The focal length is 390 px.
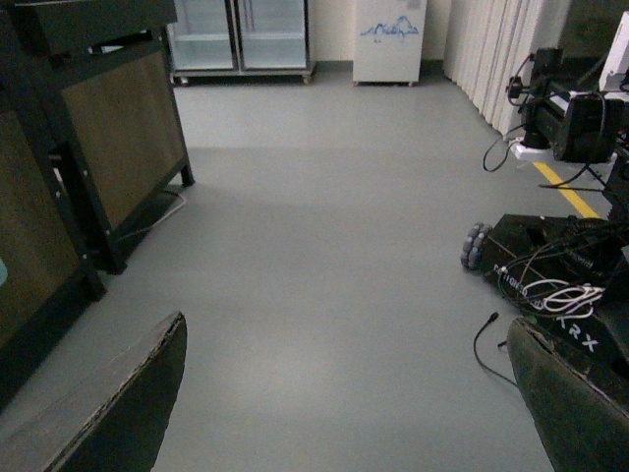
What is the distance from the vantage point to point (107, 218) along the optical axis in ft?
3.89

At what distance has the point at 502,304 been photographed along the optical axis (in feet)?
3.44

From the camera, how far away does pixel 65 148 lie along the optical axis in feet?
3.41

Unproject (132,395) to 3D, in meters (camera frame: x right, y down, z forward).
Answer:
(-0.035, 0.029, 0.074)

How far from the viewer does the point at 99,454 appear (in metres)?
0.07

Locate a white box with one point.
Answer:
(388, 40)

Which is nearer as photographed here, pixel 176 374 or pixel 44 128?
pixel 176 374

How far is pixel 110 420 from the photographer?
2.68 inches

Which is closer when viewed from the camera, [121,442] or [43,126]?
[121,442]

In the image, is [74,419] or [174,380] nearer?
[74,419]

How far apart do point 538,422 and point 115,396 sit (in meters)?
0.09

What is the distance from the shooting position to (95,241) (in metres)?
1.17

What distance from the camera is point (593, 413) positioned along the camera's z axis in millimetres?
72

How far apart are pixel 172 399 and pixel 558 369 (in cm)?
8.5

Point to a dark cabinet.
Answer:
[109, 129]

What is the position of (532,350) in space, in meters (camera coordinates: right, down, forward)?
(0.050, 0.025, 0.088)

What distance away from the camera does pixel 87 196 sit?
110.1cm

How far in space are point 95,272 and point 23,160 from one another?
0.34m

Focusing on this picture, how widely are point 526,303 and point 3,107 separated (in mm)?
1265
